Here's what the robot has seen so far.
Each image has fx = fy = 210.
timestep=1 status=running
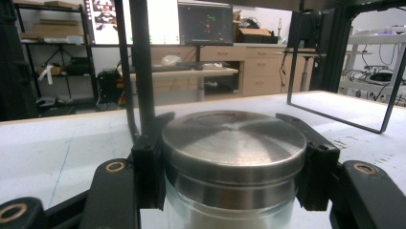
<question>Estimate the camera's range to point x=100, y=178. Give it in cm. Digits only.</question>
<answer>6.3</answer>
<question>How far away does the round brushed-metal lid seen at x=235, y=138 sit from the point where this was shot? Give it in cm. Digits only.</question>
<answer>8.0</answer>
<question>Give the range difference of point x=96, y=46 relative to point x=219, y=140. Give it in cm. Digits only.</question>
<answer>125.4</answer>
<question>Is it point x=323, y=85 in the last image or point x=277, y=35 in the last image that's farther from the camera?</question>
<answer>point x=277, y=35 in the last image</answer>
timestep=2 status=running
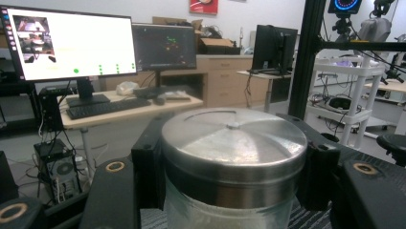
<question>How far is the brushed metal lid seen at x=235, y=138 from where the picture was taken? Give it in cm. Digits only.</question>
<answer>7.9</answer>
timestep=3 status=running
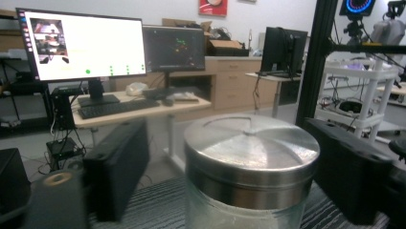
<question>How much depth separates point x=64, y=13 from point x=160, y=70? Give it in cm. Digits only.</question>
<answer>42.5</answer>
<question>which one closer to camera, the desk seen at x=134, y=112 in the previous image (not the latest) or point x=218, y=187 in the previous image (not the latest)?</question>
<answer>point x=218, y=187 in the previous image (not the latest)</answer>
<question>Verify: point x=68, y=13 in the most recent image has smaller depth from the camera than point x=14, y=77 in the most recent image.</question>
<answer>yes</answer>
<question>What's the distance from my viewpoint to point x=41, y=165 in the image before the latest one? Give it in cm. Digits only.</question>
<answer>121.8</answer>
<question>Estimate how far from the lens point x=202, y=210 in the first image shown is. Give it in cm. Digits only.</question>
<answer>6.9</answer>
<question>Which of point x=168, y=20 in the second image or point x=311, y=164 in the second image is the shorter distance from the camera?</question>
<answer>point x=311, y=164 in the second image</answer>
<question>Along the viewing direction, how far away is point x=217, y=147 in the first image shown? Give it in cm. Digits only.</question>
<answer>7.3</answer>
